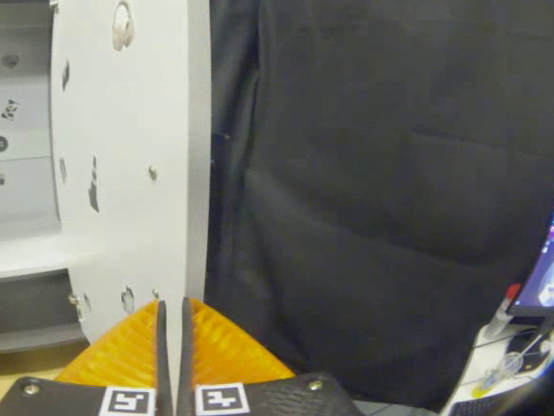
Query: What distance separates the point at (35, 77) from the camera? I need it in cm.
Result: 49.9 cm.
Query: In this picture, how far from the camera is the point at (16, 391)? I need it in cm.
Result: 4.8 cm.
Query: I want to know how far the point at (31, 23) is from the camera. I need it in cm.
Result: 43.6 cm.
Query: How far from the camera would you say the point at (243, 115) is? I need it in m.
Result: 0.934 m.
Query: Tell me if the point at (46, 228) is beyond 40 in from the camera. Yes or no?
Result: No.
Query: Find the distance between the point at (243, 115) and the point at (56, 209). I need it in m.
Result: 0.629 m.
